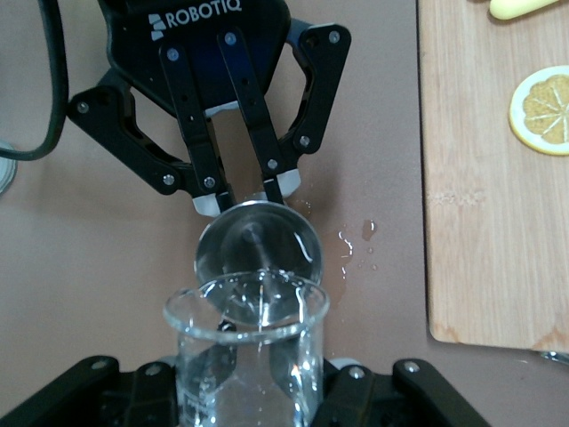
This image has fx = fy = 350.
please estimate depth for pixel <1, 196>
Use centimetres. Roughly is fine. Approximately 39 cm.
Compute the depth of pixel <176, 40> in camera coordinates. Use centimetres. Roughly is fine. Approximately 15 cm.
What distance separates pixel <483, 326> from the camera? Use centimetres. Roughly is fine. Approximately 21 cm.
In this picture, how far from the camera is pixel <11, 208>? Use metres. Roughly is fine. Approximately 0.38 m.
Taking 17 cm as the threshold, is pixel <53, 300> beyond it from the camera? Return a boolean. True
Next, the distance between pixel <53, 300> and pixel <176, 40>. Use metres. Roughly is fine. Approximately 0.31 m.
